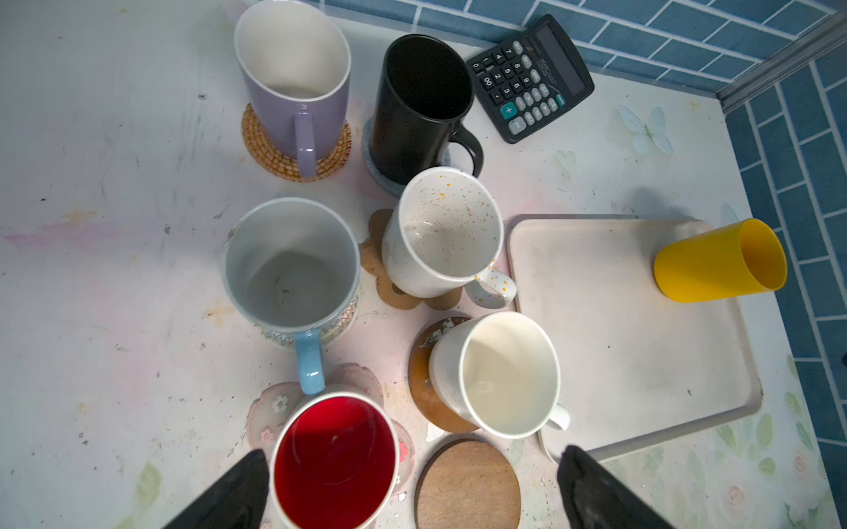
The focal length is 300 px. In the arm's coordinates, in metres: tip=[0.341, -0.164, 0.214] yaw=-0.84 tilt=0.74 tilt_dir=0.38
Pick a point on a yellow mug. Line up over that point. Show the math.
Yellow mug: pixel (728, 261)
Where the gripper would land: (358, 405)
Error right in the picture ≈ 0.414 m
Error up in the picture ≈ 0.127 m
Picture right, in the arm's axes = (cos(yaw), sin(yaw)) = (cos(-0.84), sin(-0.84)) = (0.667, -0.745)
Picture up, in the arm's axes = (-sin(yaw), cos(yaw)) = (0.745, 0.667)
Move = error right × picture right + error up × picture up = 0.414 × (0.667, -0.745) + 0.127 × (0.745, 0.667) = (0.371, -0.224) m
New position = tip + move = (0.341, -0.164) + (0.371, -0.224) = (0.712, -0.388) m
Length of the move = √(0.371² + (-0.224)²) = 0.433 m
Lined up before moving (within 0.02 m)? 0.433 ≥ 0.02, so no
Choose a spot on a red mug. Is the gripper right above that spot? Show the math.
Red mug: pixel (336, 452)
Where the gripper would land: (358, 405)
Error right in the picture ≈ -0.008 m
Error up in the picture ≈ -0.046 m
Picture right, in the arm's axes = (cos(yaw), sin(yaw)) = (cos(-0.84), sin(-0.84)) = (0.667, -0.745)
Picture up, in the arm's axes = (-sin(yaw), cos(yaw)) = (0.745, 0.667)
Move = error right × picture right + error up × picture up = -0.008 × (0.667, -0.745) + (-0.046) × (0.745, 0.667) = (-0.040, -0.025) m
New position = tip + move = (0.341, -0.164) + (-0.040, -0.025) = (0.301, -0.189) m
Length of the move = √((-0.040)² + (-0.025)²) = 0.047 m
Lined up (within 0.02 m)? 0.047 ≥ 0.02, so no
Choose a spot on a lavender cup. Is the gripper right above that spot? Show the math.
Lavender cup: pixel (292, 48)
Where the gripper would land: (358, 405)
Error right in the picture ≈ -0.066 m
Error up in the picture ≈ 0.286 m
Picture right, in the arm's axes = (cos(yaw), sin(yaw)) = (cos(-0.84), sin(-0.84)) = (0.667, -0.745)
Picture up, in the arm's axes = (-sin(yaw), cos(yaw)) = (0.745, 0.667)
Move = error right × picture right + error up × picture up = -0.066 × (0.667, -0.745) + 0.286 × (0.745, 0.667) = (0.169, 0.240) m
New position = tip + move = (0.341, -0.164) + (0.169, 0.240) = (0.510, 0.076) m
Length of the move = √(0.169² + 0.240²) = 0.294 m
Lined up (within 0.02 m)? 0.294 ≥ 0.02, so no
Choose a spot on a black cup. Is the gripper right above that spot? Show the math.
Black cup: pixel (425, 100)
Where the gripper would land: (358, 405)
Error right in the picture ≈ 0.062 m
Error up in the picture ≈ 0.271 m
Picture right, in the arm's axes = (cos(yaw), sin(yaw)) = (cos(-0.84), sin(-0.84)) = (0.667, -0.745)
Picture up, in the arm's axes = (-sin(yaw), cos(yaw)) = (0.745, 0.667)
Move = error right × picture right + error up × picture up = 0.062 × (0.667, -0.745) + 0.271 × (0.745, 0.667) = (0.243, 0.135) m
New position = tip + move = (0.341, -0.164) + (0.243, 0.135) = (0.584, -0.029) m
Length of the move = √(0.243² + 0.135²) = 0.278 m
Lined up (within 0.02 m)? 0.278 ≥ 0.02, so no
